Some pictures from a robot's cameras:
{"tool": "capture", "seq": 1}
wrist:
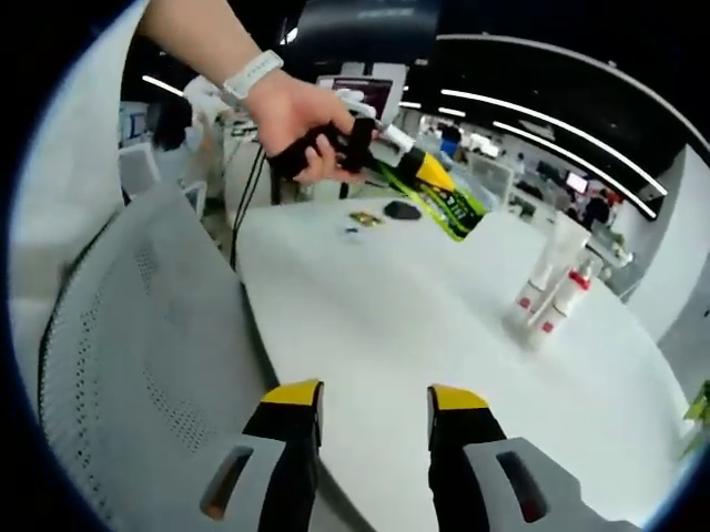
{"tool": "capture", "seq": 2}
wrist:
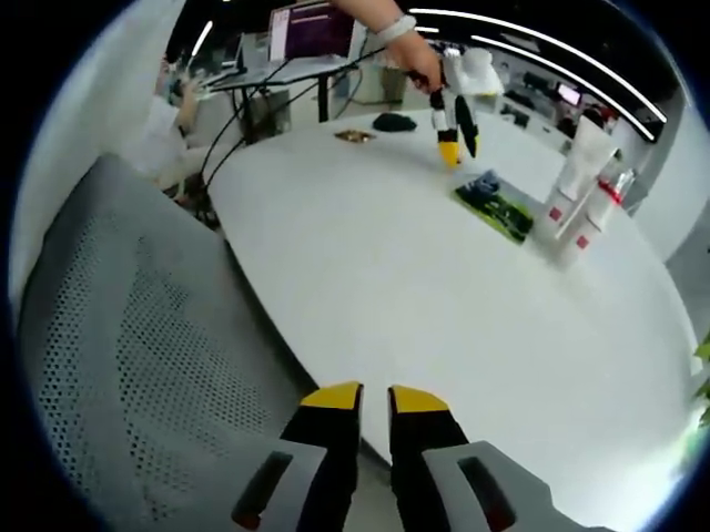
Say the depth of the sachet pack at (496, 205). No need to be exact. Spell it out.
Twenty-nine centimetres
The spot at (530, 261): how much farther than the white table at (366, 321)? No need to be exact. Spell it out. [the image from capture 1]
Twenty-eight centimetres
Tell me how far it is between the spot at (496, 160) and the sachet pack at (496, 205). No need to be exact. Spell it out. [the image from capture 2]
Twenty-one centimetres
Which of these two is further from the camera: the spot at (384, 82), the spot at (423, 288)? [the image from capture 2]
The spot at (384, 82)
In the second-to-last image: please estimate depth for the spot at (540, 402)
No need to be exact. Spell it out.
Twenty-one centimetres
